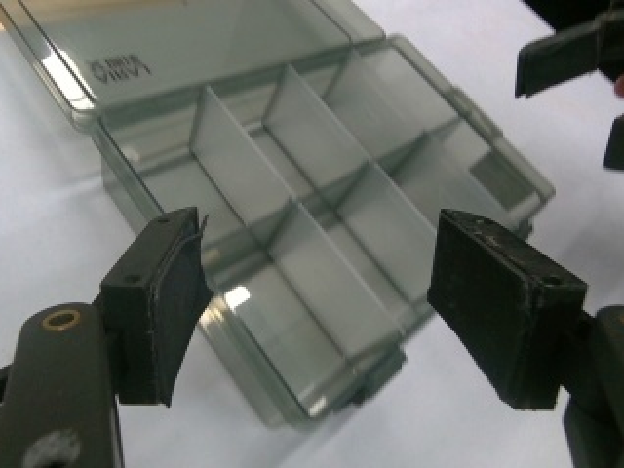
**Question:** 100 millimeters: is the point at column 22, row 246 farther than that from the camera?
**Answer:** Yes.

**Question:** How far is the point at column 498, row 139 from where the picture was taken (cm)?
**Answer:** Around 25.7 centimeters.

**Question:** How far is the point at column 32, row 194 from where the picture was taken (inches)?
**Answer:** Around 6.5 inches.

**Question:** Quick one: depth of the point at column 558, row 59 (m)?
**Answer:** Around 0.208 meters.

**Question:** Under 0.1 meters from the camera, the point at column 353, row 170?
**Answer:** No.

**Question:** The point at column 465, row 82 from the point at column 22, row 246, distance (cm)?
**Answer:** Around 33.0 centimeters.

